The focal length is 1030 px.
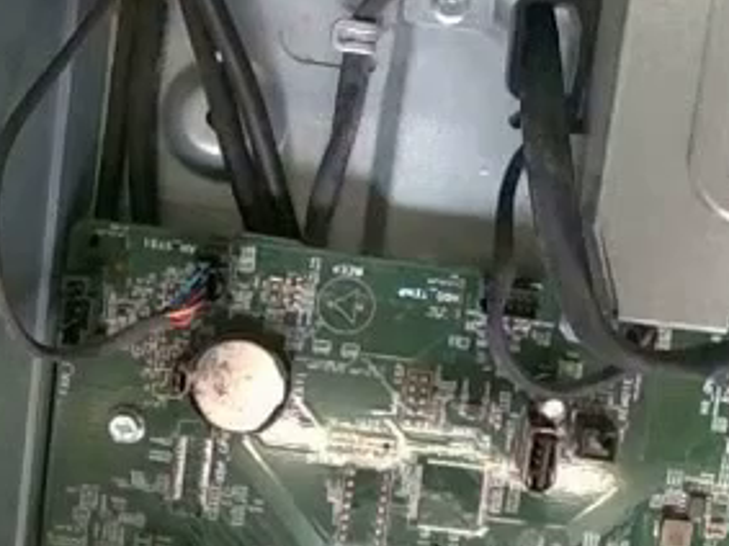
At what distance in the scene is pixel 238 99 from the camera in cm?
22.6

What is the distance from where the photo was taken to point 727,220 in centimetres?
13.5

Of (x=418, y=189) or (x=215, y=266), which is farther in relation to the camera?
(x=418, y=189)

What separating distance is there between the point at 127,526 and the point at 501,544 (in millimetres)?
84

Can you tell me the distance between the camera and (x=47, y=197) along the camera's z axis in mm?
211

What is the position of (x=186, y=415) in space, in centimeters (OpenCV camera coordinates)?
(-3.9, 3.1, 23.0)

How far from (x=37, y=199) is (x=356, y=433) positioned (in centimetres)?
8.4

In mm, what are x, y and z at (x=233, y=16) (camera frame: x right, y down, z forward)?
(-28, -56, 222)

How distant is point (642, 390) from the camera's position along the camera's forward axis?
0.225 meters

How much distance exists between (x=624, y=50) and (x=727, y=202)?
0.081 ft

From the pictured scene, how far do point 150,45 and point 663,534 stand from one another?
159mm

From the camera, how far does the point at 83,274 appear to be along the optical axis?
22.1 centimetres

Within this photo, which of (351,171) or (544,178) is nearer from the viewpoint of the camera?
(544,178)

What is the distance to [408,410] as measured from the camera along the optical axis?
0.747 ft

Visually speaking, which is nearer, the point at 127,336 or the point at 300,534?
the point at 127,336

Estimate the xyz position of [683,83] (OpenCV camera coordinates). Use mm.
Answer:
(42, -25, 132)

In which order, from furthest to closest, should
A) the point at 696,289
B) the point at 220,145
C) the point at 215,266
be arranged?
the point at 220,145, the point at 215,266, the point at 696,289

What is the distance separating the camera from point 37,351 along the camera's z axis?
0.197 metres

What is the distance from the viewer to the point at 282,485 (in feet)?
0.760

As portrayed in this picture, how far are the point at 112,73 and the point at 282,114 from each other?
0.039 metres

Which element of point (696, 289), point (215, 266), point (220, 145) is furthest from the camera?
point (220, 145)

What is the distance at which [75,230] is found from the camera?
0.733ft
